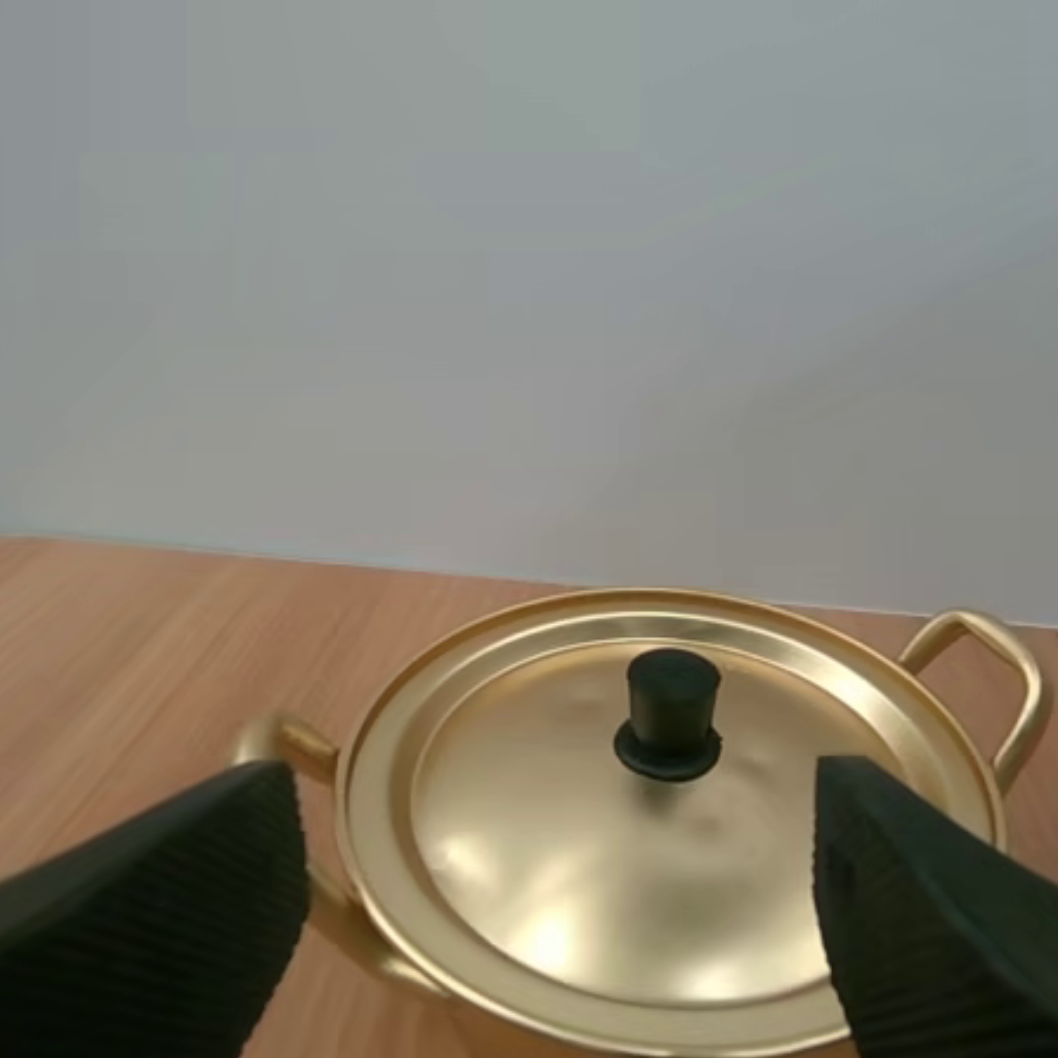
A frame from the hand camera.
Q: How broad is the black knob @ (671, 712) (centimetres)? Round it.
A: approximately 2 cm
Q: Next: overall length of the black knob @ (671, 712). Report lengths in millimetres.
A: approximately 32 mm
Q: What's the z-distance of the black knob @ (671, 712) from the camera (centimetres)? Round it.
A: approximately 22 cm
